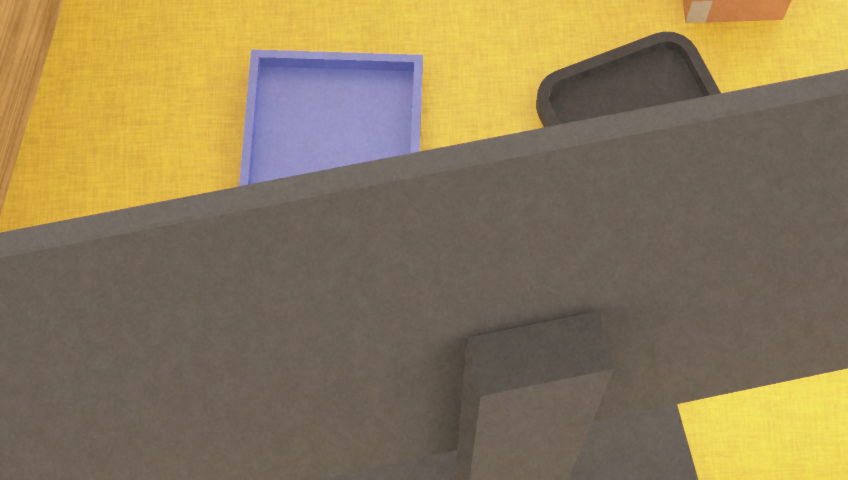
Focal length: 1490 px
Prompt: Can you see whether the tray seen at column 328, row 111 or pixel column 84, row 253 is farther from the camera?
Response: tray seen at column 328, row 111

Prompt: Can you see whether pixel column 553, row 149 or pixel column 517, row 102 is farther from the camera?
Response: pixel column 517, row 102

Prompt: Can you see whether pixel column 389, row 473 or pixel column 716, row 365 is farther from the camera?
Response: pixel column 389, row 473

Prompt: Pixel column 780, row 3 — depth? Answer in inches. Digits only.
Response: 37.5

